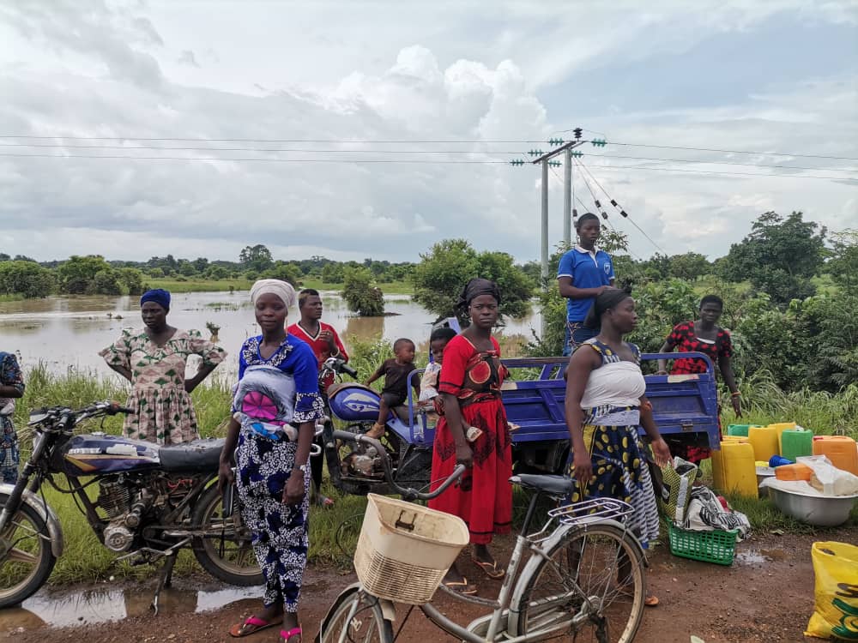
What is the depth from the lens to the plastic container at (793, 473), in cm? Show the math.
Edge pixels: (774, 471), (812, 472)
True size across the line of sight: about 28.7 cm
Size in pixels = sqrt((812 - 774)^2 + (472 - 471)^2) = 38 px
Focal length: about 590 px
Distance = focal length * true size / size in pixels = 590 * 28.7 / 38 = 445.6 cm
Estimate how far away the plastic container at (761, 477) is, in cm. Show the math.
Edge pixels: (755, 462), (759, 497)
True size across the line of sight: about 30.1 cm
Size in pixels = sqrt((759 - 755)^2 + (497 - 462)^2) = 35 px
Distance = focal length * true size / size in pixels = 590 * 30.1 / 35 = 507.4 cm
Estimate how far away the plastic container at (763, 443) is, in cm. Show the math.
Edge pixels: (763, 426), (763, 461)
True size across the line of sight: about 31.8 cm
Size in pixels = 461 - 426 = 35 px
Distance = focal length * true size / size in pixels = 590 * 31.8 / 35 = 536.1 cm
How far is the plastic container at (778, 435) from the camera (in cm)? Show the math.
Edge pixels: (782, 422), (782, 455)
True size across the line of sight: about 30.9 cm
Size in pixels = 455 - 422 = 33 px
Distance = focal length * true size / size in pixels = 590 * 30.9 / 33 = 552.5 cm
